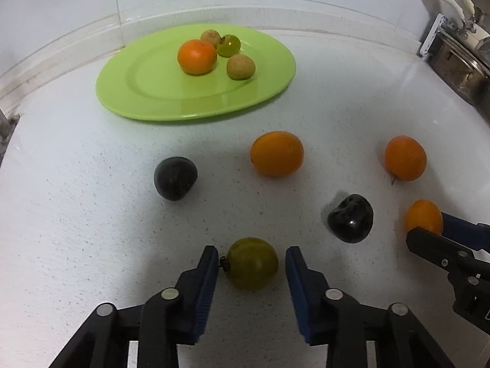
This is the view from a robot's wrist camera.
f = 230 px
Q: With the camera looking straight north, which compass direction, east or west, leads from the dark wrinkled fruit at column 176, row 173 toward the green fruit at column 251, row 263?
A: East.
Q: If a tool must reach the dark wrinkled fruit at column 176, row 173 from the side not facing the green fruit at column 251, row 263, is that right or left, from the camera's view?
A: Left.
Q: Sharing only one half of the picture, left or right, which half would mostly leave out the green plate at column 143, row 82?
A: Right.
